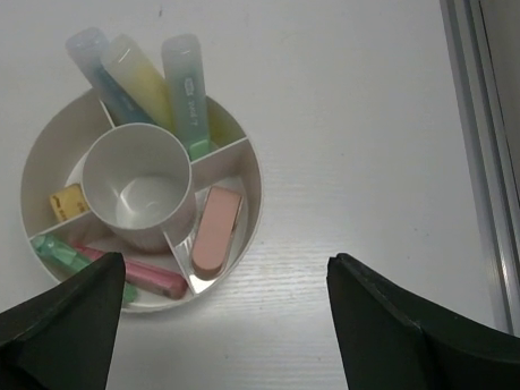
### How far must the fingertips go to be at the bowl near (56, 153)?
193 millimetres

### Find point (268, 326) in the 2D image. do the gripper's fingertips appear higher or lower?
higher

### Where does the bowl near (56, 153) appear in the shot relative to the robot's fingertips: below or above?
above

